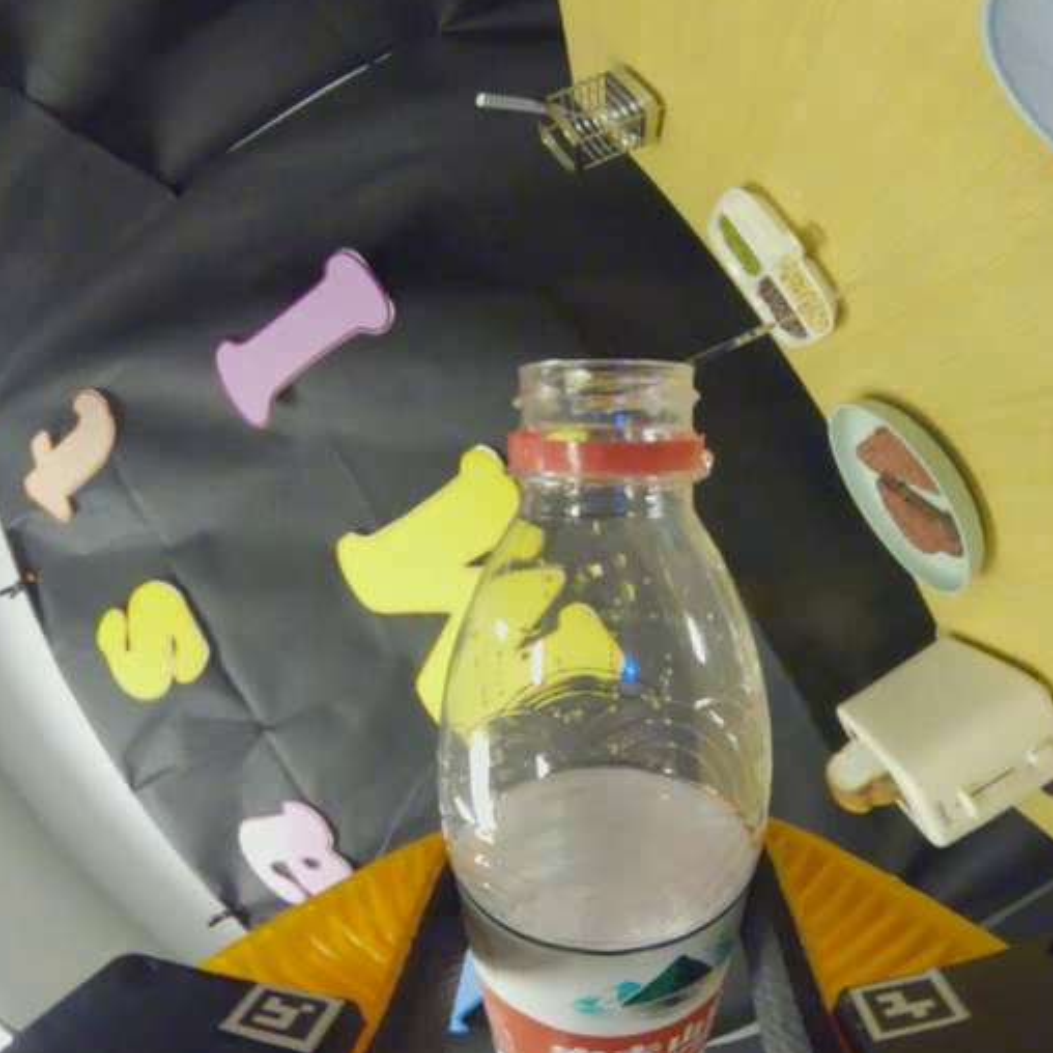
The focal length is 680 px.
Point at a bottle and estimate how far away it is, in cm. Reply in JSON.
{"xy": [606, 697], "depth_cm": 9.2}
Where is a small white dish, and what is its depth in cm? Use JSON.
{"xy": [937, 568], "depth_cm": 55.7}
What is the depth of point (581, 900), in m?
0.092
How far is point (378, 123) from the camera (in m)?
0.788
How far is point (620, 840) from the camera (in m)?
0.092
